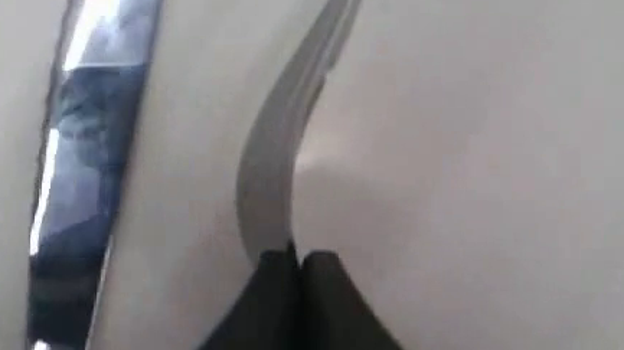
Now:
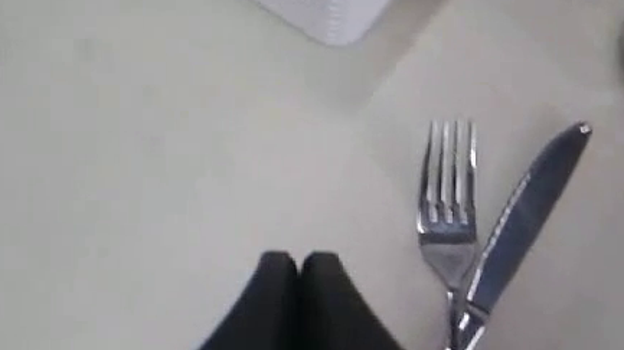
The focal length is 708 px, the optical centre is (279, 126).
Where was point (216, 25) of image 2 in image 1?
out of view
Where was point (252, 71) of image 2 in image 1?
out of view
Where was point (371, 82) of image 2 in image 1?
out of view
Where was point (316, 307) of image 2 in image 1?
on the gripper
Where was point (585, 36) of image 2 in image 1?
out of view
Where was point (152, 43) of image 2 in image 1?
out of view
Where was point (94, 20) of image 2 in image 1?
out of view
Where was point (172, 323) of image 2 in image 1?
out of view
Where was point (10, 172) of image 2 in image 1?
out of view
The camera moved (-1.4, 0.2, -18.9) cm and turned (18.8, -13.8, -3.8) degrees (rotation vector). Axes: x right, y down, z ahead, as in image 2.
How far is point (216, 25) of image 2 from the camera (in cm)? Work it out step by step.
In image 1: out of view, so can't triangulate
Depth by eye ≈ 35.6 cm
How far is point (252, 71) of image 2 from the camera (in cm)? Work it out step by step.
In image 1: out of view, so can't triangulate
Depth by eye ≈ 34.8 cm
